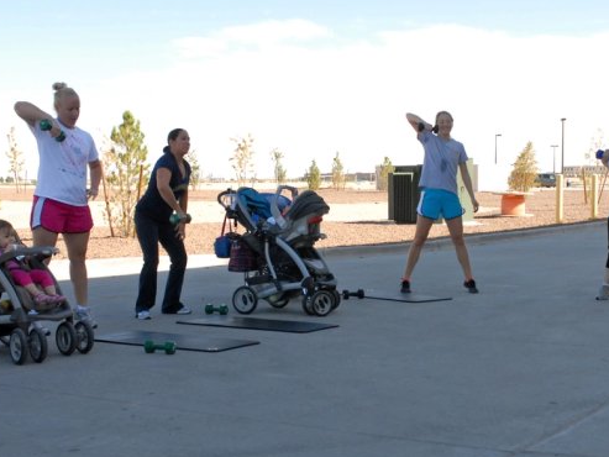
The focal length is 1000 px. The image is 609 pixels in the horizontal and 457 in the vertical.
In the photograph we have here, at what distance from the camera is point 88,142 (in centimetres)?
823

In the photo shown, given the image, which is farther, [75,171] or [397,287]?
[397,287]

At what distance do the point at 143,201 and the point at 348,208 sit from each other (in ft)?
91.3

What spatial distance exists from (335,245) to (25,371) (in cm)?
1163

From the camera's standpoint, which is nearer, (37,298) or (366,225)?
(37,298)

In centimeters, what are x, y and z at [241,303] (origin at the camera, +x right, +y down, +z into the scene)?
(-60, 71, 953)

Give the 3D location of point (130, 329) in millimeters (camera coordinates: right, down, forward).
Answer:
(-1499, 866, 8615)

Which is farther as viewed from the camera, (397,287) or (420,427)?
(397,287)

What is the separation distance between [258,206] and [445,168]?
2.21 meters

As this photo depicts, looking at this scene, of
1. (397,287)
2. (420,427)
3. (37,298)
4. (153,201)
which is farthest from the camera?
(397,287)

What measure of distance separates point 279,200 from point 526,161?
34.2 m

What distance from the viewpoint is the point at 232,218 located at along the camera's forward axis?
32.5 feet

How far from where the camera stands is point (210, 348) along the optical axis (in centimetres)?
734

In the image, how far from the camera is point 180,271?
959cm

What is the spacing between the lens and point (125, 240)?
64.1 ft

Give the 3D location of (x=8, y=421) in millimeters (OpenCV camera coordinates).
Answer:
(-1559, 1017, 5254)

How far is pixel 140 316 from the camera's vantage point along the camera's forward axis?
30.3 ft

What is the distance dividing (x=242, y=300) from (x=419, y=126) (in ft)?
9.57

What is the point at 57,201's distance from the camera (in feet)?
26.0

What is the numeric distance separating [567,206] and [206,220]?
16.6 meters

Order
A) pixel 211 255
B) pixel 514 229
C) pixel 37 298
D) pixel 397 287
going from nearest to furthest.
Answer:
pixel 37 298
pixel 397 287
pixel 211 255
pixel 514 229

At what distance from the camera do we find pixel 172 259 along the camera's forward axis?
375 inches

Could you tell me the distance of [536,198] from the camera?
51014 millimetres
